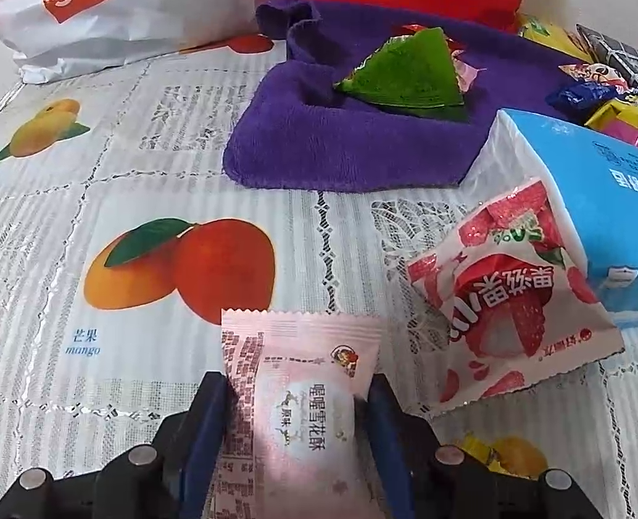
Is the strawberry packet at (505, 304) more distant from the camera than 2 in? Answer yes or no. Yes.
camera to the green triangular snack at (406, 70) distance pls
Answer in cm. 18.1 cm.
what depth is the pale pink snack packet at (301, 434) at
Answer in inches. 3.8 in.
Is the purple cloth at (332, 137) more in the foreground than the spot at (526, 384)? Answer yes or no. No.
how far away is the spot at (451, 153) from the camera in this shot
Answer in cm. 17.0 cm.
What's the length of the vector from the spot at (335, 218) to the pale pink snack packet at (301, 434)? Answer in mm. 99 mm.
